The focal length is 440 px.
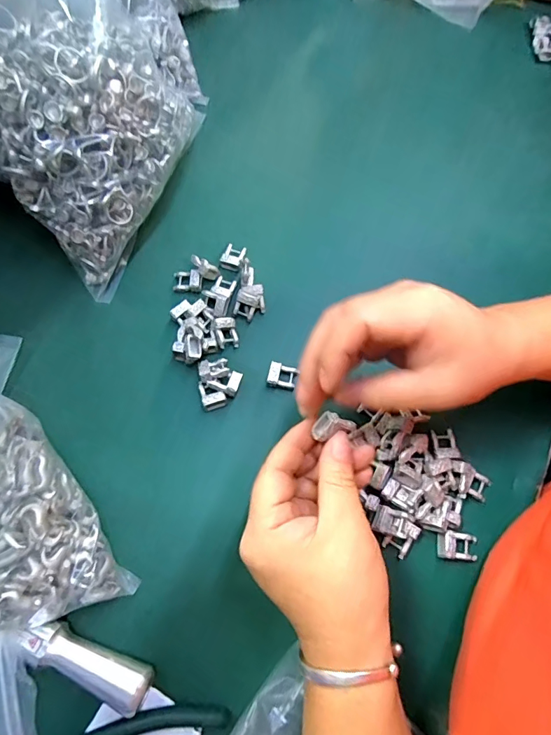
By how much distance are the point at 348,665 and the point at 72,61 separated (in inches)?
14.61

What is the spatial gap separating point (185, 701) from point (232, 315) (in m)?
0.247

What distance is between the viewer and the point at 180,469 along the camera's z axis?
304mm

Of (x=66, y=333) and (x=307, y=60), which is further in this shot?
(x=307, y=60)

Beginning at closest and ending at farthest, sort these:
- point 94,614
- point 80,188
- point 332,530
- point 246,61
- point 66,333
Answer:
point 332,530, point 94,614, point 80,188, point 66,333, point 246,61

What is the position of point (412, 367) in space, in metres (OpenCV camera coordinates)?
(0.073, 0.000, 0.235)

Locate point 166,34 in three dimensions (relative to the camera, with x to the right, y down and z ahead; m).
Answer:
(-0.097, -0.296, 0.392)

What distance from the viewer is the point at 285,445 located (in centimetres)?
24.4

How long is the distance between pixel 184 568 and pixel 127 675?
0.062 metres

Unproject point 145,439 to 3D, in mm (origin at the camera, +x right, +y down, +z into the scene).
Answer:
(-92, 51, 309)

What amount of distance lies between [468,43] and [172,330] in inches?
17.73

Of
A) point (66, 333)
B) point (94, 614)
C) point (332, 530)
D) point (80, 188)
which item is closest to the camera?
point (332, 530)

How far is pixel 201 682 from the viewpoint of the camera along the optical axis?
0.833 feet

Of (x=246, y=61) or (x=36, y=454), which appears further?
(x=246, y=61)

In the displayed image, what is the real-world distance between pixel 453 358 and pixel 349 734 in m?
0.179

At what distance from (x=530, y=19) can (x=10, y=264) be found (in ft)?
1.912

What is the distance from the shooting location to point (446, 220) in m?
0.392

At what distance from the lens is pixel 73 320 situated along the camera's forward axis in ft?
1.094

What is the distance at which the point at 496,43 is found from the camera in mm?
468

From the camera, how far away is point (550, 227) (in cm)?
38.3

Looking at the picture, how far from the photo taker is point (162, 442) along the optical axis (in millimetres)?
310

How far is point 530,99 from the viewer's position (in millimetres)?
447
